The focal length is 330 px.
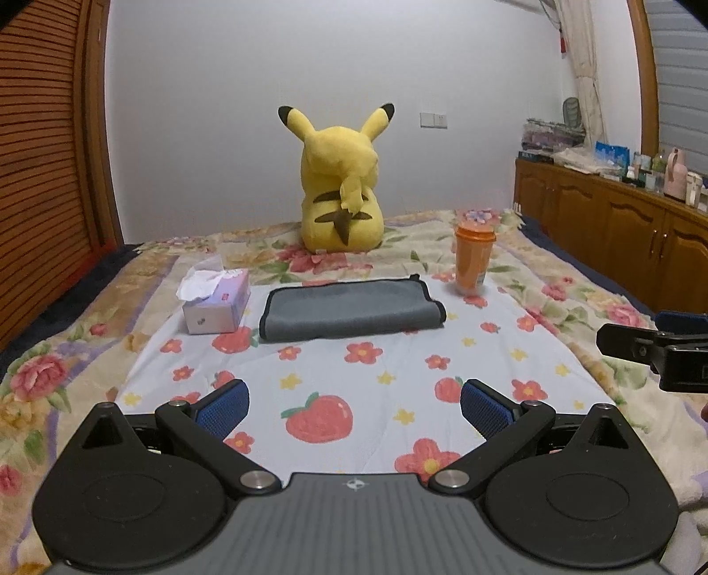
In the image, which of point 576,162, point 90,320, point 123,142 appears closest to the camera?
point 90,320

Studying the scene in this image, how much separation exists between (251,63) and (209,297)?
162.9 cm

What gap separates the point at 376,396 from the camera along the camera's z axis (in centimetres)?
39.5

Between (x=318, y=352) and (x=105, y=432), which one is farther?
(x=318, y=352)

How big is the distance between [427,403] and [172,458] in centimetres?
35.6

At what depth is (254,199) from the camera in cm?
176.6

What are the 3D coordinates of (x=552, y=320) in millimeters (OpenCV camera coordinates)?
(389, 29, 576)

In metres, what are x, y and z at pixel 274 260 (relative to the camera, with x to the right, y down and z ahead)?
(-0.234, -0.128, 0.893)

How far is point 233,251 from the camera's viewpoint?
96.6 centimetres

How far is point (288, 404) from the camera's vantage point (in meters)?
0.39

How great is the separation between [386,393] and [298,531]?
0.37m

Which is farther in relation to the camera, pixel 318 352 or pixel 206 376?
pixel 318 352

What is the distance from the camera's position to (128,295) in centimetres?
64.7

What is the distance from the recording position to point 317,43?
1382 millimetres

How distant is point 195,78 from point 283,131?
0.65 metres

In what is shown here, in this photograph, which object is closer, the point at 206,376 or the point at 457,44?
the point at 206,376

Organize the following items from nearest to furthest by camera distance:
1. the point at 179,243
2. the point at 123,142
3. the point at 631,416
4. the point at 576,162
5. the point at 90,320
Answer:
1. the point at 631,416
2. the point at 90,320
3. the point at 179,243
4. the point at 576,162
5. the point at 123,142

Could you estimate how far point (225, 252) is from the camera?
960 millimetres

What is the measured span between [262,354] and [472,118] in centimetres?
192.3

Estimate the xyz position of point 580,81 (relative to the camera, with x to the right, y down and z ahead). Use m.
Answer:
(1.325, -1.341, 1.264)

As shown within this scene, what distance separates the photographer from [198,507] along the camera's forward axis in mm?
47

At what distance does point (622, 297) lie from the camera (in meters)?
0.64

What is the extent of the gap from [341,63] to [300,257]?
53.97 inches
